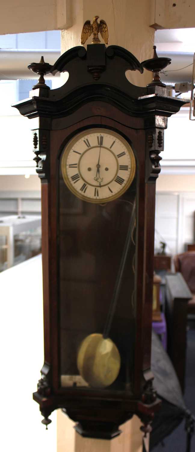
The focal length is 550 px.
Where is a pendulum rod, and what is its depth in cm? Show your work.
Location: (119, 277)
Edges: (105, 338), (134, 201)
Size in pixels = sqrt((134 - 105)^2 + (338 - 201)^2) = 140 px
Actual size: about 38.3 cm
Depth = focal length * actual size / size in pixels = 550 * 38.3 / 140 = 150.5 cm
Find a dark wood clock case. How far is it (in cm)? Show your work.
Location: (98, 236)
Edges: (98, 434), (100, 44)
Size in pixels = sqrt((100 - 98)^2 + (434 - 44)^2) = 390 px
Actual size: about 105.3 cm
Depth = focal length * actual size / size in pixels = 550 * 105.3 / 390 = 148.5 cm
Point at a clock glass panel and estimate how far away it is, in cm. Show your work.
Location: (97, 261)
Edges: (97, 129), (97, 387)
Size in pixels = 387 - 129 = 258 px
Actual size: about 70.5 cm
Depth = focal length * actual size / size in pixels = 550 * 70.5 / 258 = 150.3 cm
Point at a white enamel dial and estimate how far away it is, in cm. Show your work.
Location: (98, 165)
Edges: (92, 201), (103, 129)
Size in pixels = sqrt((103 - 92)^2 + (201 - 129)^2) = 73 px
Actual size: about 19.4 cm
Depth = focal length * actual size / size in pixels = 550 * 19.4 / 73 = 146.2 cm
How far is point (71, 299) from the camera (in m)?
1.525
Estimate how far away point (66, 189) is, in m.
1.480
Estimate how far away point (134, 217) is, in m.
1.474
